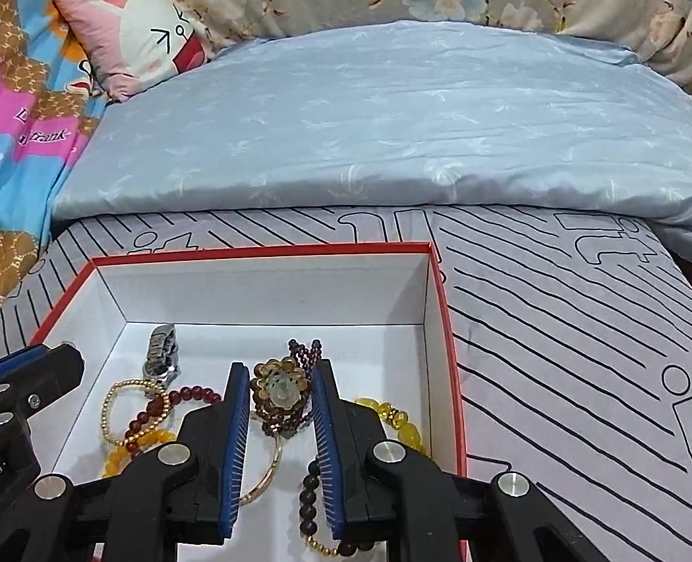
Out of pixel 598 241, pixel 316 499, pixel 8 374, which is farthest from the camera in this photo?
pixel 598 241

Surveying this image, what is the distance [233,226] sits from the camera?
1.228 ft

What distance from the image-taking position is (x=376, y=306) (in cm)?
25.7

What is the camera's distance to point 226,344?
0.264m

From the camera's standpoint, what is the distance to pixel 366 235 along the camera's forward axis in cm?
34.7

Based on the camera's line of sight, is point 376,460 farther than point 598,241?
No

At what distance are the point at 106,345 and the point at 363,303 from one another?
0.186 meters

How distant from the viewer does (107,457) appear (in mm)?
197

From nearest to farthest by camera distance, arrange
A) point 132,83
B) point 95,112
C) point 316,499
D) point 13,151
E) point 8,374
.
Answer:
point 8,374
point 316,499
point 13,151
point 95,112
point 132,83

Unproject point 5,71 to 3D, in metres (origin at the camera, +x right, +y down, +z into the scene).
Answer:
(-0.574, -0.373, 0.454)

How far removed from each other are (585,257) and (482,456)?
0.200 meters

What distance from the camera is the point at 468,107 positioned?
19.25 inches

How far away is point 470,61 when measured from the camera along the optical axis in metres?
0.710

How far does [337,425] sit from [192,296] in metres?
0.202

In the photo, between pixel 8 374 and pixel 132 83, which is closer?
pixel 8 374

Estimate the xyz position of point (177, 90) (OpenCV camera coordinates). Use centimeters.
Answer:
(-32.7, -38.8, 71.0)

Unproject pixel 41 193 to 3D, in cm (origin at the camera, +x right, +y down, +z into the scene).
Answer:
(-37.6, -11.2, 40.0)

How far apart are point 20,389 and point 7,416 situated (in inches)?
1.02

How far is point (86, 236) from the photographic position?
390 mm

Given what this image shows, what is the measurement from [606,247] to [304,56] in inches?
29.52

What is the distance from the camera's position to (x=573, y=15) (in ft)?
2.623

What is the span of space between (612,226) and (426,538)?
1.265 feet
